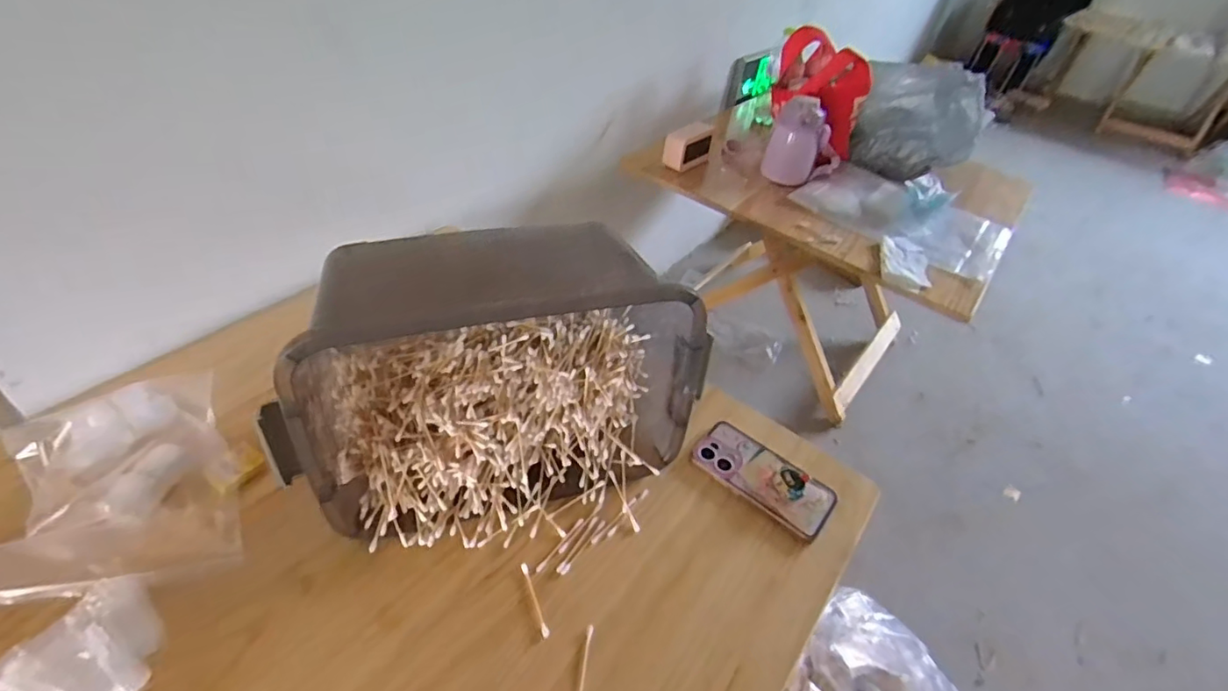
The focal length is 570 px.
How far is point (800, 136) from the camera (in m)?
1.222
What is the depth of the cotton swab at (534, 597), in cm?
54.0
